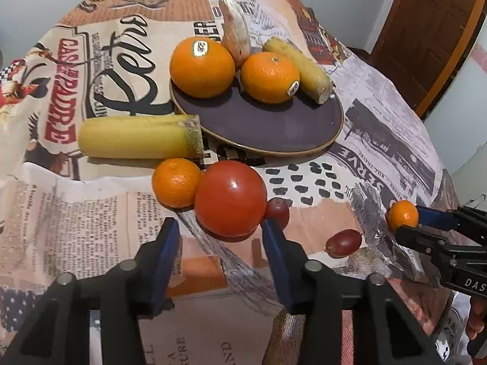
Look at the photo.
Of the dark purple plate and the glossy red tomato at 230,196, the one sitting further away is the dark purple plate.
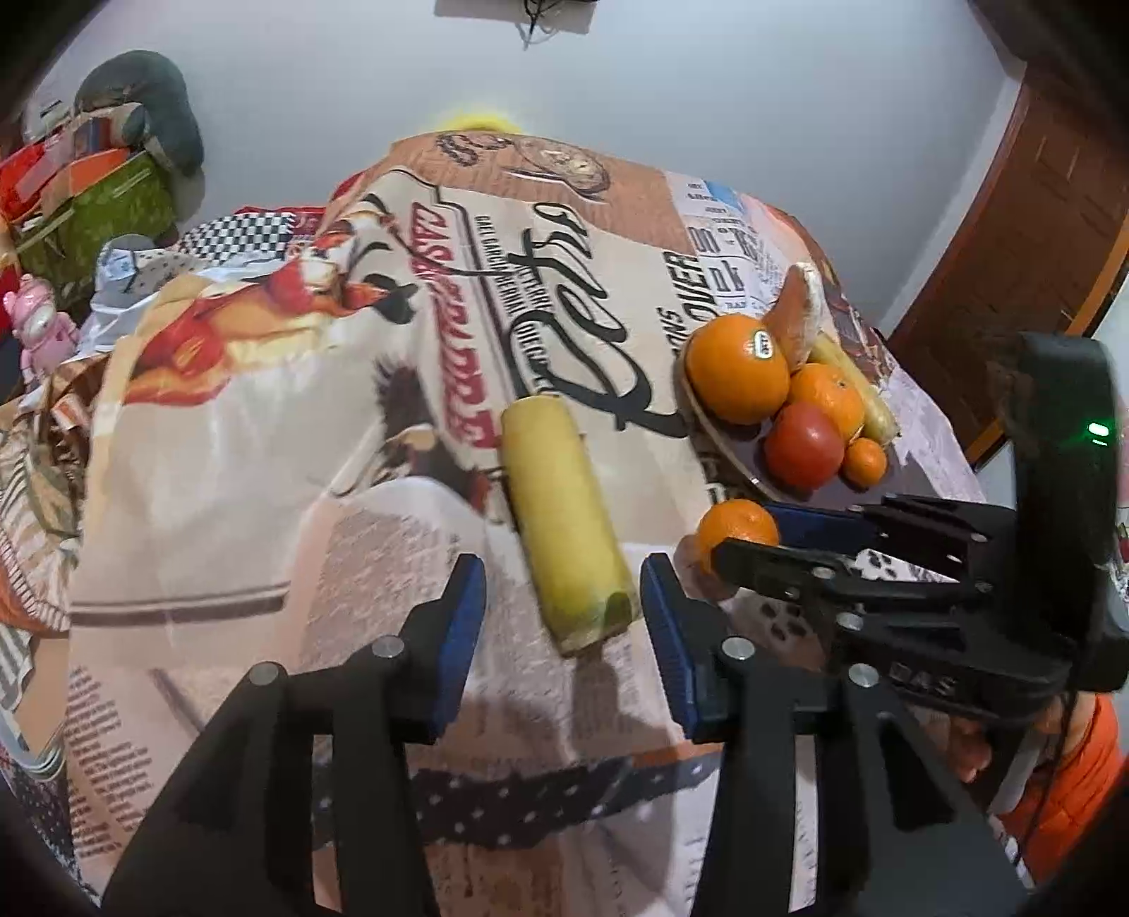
Of the tomato at 805,441 and the cut yellow fruit at 582,578, the one sitting further away is the tomato.
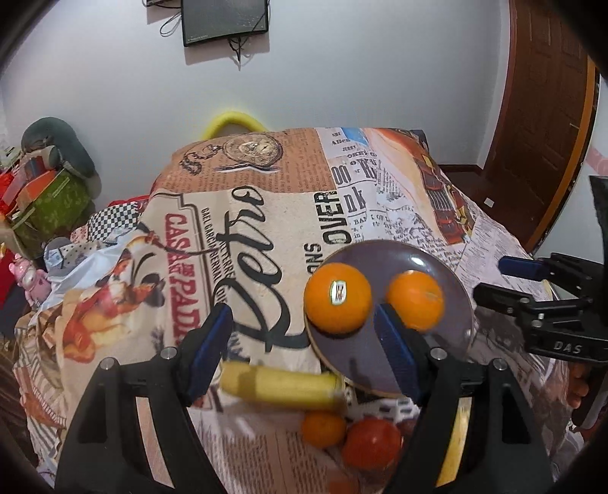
Of the dark purple plate and the red tomato, the one sitting further away is the dark purple plate.
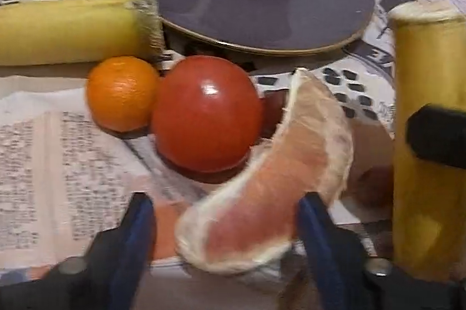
Of the dark purple plate and the red tomato, the one sitting further away is the dark purple plate.
